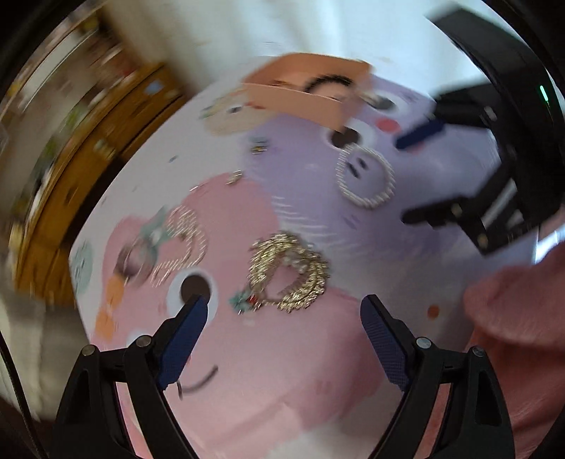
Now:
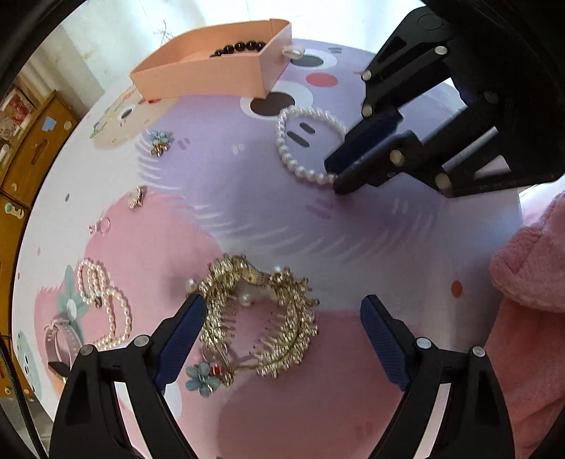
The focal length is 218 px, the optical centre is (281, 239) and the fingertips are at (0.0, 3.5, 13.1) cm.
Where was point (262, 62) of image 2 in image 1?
[343, 106]
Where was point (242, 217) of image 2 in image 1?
[300, 212]
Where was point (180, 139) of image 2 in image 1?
[274, 146]
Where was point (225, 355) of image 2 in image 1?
[260, 291]
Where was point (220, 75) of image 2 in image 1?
[311, 106]
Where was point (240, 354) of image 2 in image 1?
[270, 293]
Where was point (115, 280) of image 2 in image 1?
[202, 226]
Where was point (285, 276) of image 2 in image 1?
[318, 256]
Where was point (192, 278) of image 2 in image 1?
[258, 240]
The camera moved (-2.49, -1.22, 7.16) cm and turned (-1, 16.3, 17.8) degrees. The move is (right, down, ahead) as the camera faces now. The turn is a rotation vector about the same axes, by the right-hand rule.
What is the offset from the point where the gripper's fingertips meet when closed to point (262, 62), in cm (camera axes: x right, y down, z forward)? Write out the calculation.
In image 1: (343, 106)
Lens distortion: too large to triangulate
Depth by eye: about 13.4 cm
Right of the camera: about -1.6 cm
Down from the camera: about -14.4 cm
Offset = (right, down, depth) - fingertips = (-1.6, -14.4, 13.4) - (0.0, 3.5, 13.1) = (-1.6, -17.9, 0.3) cm
Would closing now pinch that exact spot? no
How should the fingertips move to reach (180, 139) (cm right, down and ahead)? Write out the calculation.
In image 1: (274, 146)
Lens distortion: too large to triangulate
Depth by eye: about 16.2 cm
Right of the camera: about -8.9 cm
Down from the camera: about -8.8 cm
Offset = (right, down, depth) - fingertips = (-8.9, -8.8, 16.2) - (0.0, 3.5, 13.1) = (-8.9, -12.3, 3.1) cm
Would closing now pinch that exact spot? no
